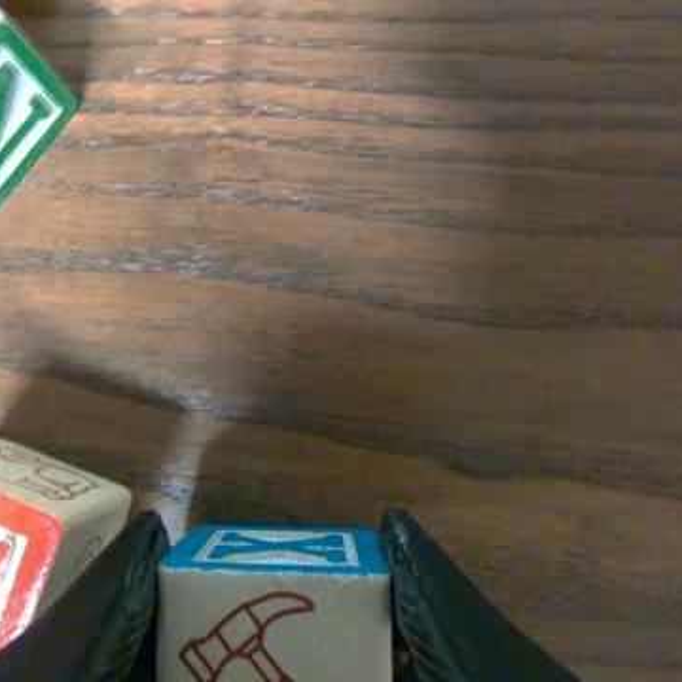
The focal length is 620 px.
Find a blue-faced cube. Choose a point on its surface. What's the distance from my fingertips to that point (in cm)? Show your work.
Where the fingertips would meet: pixel (260, 564), depth: about 9.5 cm
Blue-faced cube: pixel (273, 607), depth: about 7.6 cm
Ahead = object depth - fingertip depth = 7.6 - 9.5 = -1.9 cm
Right of the fingertips: about 0.2 cm
Down from the fingertips: about -0.1 cm
Straight-line distance = sqrt(ahead^2 + right^2 + down^2) = sqrt((-1.9)^2 + 0.2^2 + (-0.1)^2) = 1.9 cm
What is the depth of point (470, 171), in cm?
11.1
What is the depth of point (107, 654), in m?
0.06
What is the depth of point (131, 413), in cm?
11.2
